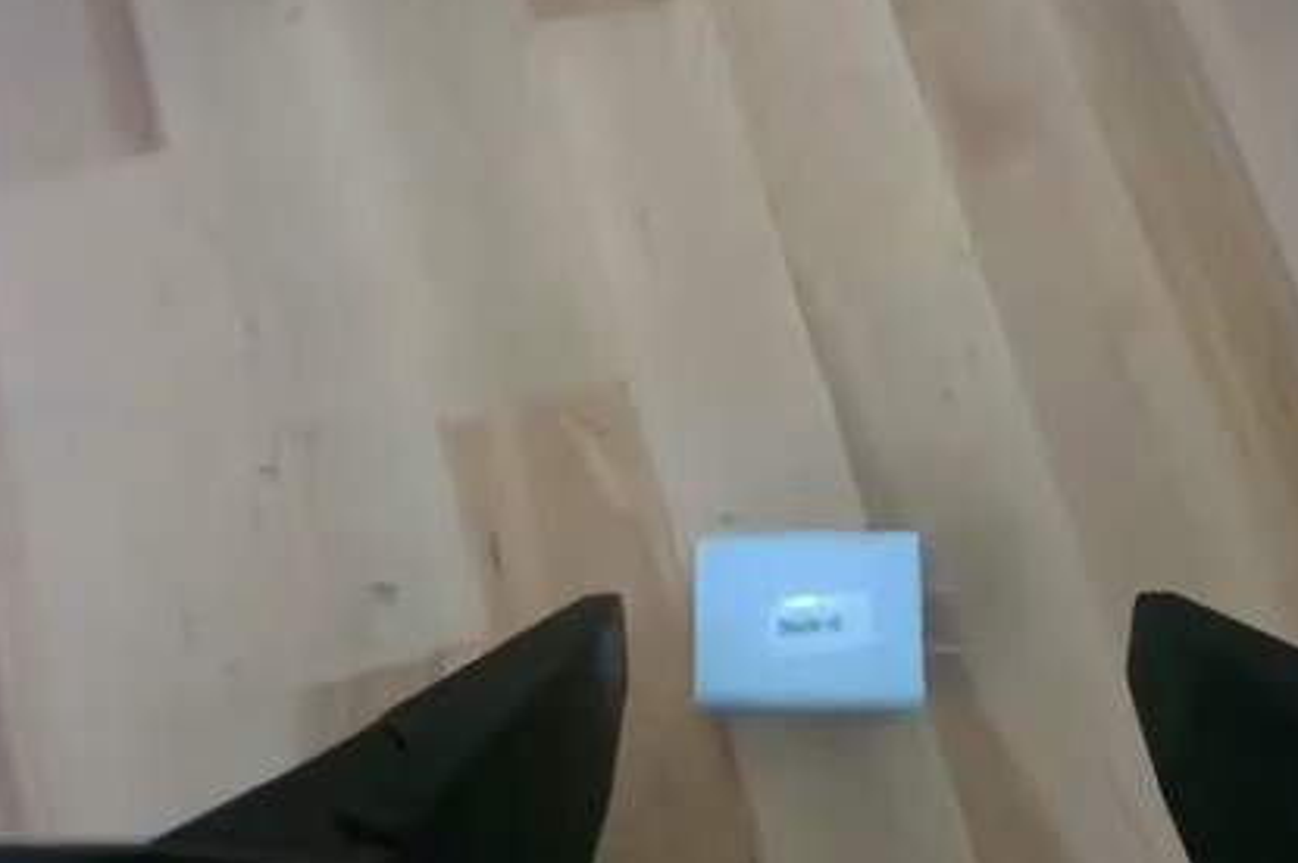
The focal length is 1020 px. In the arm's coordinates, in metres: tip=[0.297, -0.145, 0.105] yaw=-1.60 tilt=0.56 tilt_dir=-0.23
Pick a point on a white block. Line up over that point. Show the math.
White block: pixel (808, 595)
Spot straight below the gripper: (789, 641)
Error right in the image: about 0.004 m
Error up in the image: about 0.009 m
Image right, in the arm's axes = (cos(yaw), sin(yaw)) = (cos(-1.60), sin(-1.60)) = (-0.029, -1.000)
Image up, in the arm's axes = (-sin(yaw), cos(yaw)) = (1.000, -0.029)
Move = error right * image right + error up * image up = 0.004 * (-0.029, -1.000) + 0.009 * (1.000, -0.029) = (0.009, -0.004) m
Goal = tip + move = (0.297, -0.145) + (0.009, -0.004) = (0.306, -0.149) m
Length of the move = sqrt(0.009^2 + (-0.004)^2) = 0.010 m
Lined up before moving (within 0.02 m)? 0.010 < 0.02, so yes
